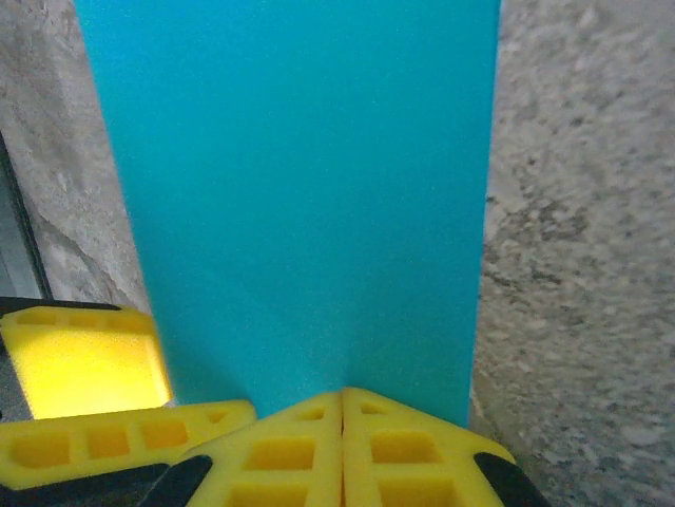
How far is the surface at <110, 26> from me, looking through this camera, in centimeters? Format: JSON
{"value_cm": 11.9}
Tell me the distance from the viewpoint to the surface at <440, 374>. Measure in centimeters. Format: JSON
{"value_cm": 7.3}
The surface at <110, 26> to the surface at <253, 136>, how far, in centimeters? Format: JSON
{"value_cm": 6.8}
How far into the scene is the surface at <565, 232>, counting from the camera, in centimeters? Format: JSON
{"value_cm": 5.2}
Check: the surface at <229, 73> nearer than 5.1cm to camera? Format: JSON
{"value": false}
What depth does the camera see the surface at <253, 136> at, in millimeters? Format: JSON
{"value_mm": 91}
